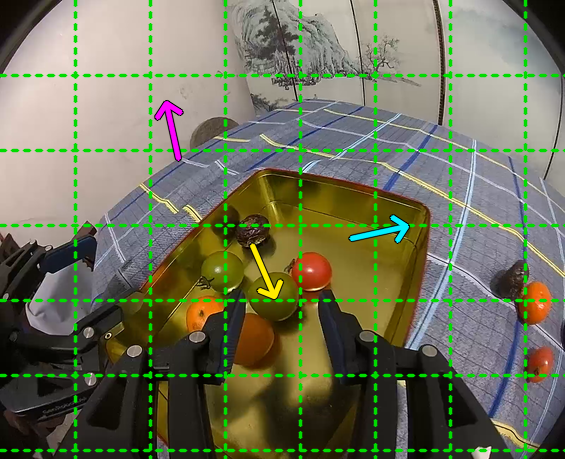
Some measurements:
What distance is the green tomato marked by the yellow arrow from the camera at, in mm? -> 143 mm
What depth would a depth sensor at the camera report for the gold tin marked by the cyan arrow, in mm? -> 174 mm
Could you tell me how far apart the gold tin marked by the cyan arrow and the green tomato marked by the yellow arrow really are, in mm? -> 133 mm
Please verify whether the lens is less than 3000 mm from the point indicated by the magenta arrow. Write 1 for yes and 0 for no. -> 1
